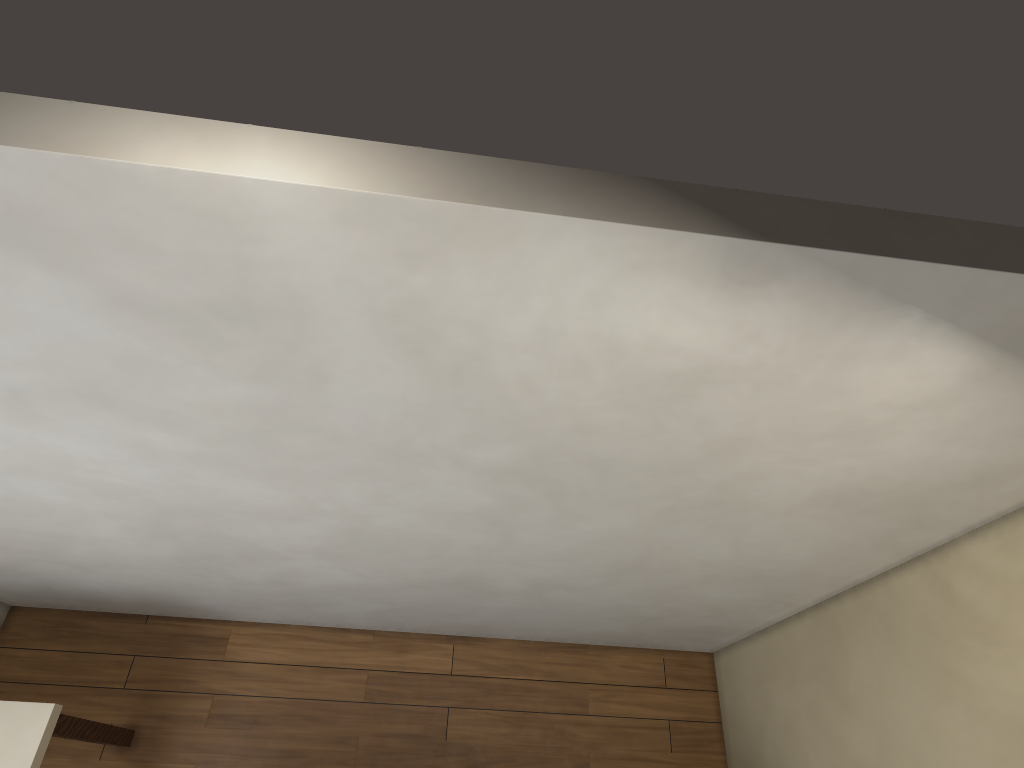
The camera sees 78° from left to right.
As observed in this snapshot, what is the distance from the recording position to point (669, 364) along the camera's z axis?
1.074 m

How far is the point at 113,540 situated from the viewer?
77.85 inches

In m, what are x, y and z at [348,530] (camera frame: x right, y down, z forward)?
(-0.468, 0.419, 1.820)

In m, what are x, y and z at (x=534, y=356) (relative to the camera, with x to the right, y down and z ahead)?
(0.038, -0.046, 1.070)

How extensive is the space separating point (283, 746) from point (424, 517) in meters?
1.640

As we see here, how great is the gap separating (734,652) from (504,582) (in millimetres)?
1323

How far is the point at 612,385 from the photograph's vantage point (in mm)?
1135

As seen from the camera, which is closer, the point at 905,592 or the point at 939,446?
the point at 939,446

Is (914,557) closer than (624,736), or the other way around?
(914,557)

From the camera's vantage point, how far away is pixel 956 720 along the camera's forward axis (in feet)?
5.355

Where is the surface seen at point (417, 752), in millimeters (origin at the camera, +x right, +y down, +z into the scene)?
(-400, 1560, 2692)

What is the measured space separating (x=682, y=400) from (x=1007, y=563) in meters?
1.034

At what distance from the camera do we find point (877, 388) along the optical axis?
3.646 ft

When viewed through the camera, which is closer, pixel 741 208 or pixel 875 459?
pixel 741 208

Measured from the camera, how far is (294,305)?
981 millimetres

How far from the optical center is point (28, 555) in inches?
84.50

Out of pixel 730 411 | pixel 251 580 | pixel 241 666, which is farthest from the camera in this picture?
pixel 241 666

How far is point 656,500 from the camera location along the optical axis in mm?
1557

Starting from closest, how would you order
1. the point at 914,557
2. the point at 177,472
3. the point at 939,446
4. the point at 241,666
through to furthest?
the point at 939,446, the point at 177,472, the point at 914,557, the point at 241,666

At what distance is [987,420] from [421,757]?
2.475m

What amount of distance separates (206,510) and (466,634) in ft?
5.180

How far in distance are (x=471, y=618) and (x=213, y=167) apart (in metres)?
2.271

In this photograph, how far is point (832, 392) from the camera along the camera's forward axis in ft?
3.698
